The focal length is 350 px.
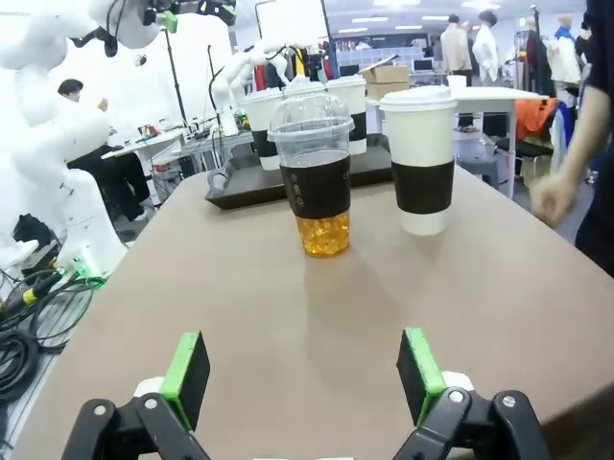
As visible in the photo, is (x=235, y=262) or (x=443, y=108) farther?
(x=235, y=262)

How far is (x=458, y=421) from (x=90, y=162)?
9.562 feet

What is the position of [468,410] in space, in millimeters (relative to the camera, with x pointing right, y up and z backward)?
(47, -50, -85)

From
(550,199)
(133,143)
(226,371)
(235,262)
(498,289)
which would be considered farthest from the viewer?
(133,143)

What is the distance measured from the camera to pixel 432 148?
348 millimetres

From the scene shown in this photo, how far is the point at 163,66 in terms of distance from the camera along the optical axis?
2.247m

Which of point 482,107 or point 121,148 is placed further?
point 121,148

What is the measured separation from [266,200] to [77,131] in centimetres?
46.6

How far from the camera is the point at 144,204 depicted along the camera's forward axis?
256.7 centimetres

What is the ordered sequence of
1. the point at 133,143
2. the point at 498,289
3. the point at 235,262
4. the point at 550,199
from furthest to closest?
the point at 133,143, the point at 550,199, the point at 235,262, the point at 498,289

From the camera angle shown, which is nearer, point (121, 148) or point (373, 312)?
point (373, 312)

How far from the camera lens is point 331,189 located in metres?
0.353

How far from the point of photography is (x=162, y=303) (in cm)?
36.4

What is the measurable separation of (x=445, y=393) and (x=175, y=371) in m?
0.087

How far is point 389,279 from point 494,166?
2.156 meters

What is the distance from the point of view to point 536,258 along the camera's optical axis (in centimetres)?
32.1

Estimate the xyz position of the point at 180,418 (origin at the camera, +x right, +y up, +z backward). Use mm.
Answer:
(-41, -58, -97)

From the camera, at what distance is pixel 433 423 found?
7.9cm

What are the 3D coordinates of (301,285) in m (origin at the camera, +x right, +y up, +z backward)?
(-0.006, -0.047, -0.356)

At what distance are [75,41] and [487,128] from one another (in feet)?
14.117

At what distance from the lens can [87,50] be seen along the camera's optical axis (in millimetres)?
2238

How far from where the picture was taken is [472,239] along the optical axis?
0.381 metres

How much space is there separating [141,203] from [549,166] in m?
3.304
